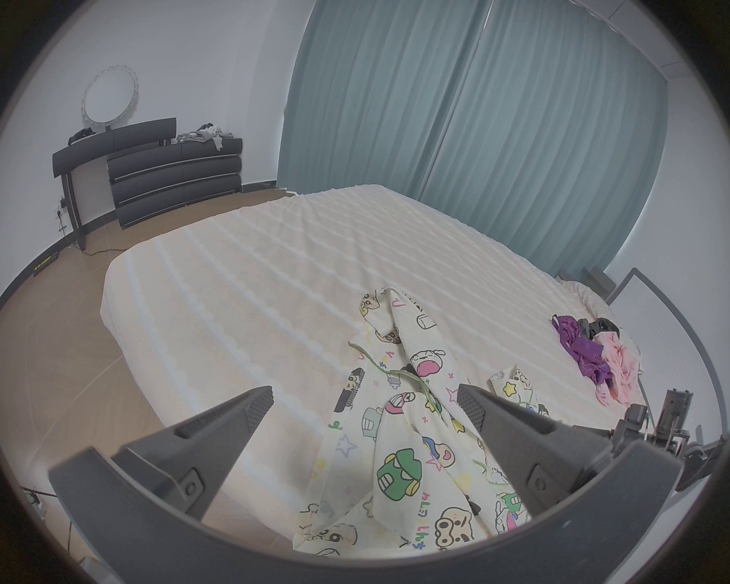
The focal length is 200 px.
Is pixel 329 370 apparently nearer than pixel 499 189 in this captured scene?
Yes

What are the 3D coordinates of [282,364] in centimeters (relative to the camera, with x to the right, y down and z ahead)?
(-10.2, 9.1, 22.7)

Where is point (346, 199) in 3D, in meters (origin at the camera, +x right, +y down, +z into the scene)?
(-0.079, -0.403, 0.811)

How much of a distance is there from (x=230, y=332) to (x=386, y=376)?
0.221 m

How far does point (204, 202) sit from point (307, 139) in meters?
1.124

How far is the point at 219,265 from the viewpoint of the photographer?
0.323 meters

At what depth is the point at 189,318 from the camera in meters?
0.226

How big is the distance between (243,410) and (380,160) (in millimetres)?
1771

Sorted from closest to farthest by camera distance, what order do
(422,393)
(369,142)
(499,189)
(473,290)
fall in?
1. (422,393)
2. (473,290)
3. (499,189)
4. (369,142)

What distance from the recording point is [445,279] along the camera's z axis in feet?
1.663

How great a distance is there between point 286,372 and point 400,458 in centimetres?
15.9

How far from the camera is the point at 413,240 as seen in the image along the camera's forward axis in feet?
2.117

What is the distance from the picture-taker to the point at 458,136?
1098mm

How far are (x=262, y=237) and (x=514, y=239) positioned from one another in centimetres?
166.3

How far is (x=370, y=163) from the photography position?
1470 millimetres

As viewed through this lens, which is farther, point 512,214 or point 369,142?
point 369,142

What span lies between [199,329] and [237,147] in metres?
2.036

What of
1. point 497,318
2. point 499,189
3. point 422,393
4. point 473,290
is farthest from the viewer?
point 499,189

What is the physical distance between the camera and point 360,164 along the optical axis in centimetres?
151.1

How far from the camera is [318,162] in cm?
166.1

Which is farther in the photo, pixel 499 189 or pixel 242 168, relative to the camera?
pixel 242 168

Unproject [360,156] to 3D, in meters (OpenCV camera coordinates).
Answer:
(-0.031, -1.148, 1.472)

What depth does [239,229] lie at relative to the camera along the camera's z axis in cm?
43.2
